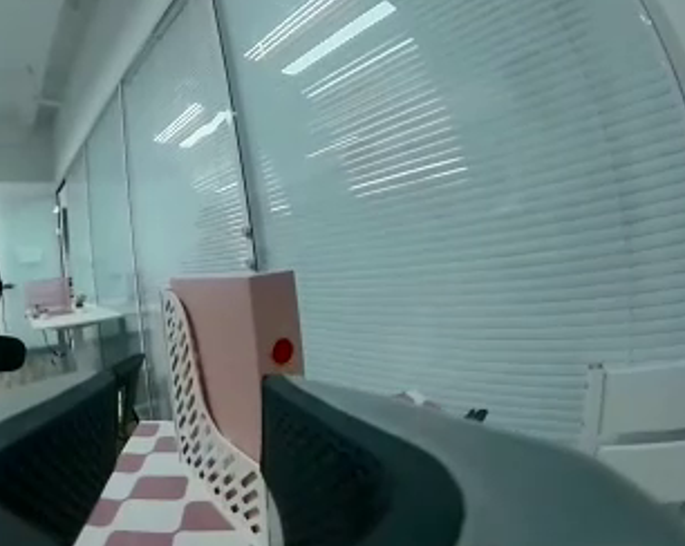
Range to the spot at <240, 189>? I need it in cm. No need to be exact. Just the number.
110
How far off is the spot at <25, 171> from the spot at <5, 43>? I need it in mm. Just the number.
2121
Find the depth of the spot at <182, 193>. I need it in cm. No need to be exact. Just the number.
135
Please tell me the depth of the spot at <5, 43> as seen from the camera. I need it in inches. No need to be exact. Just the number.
65
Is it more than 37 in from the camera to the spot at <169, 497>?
no
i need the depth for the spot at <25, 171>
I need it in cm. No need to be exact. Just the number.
313
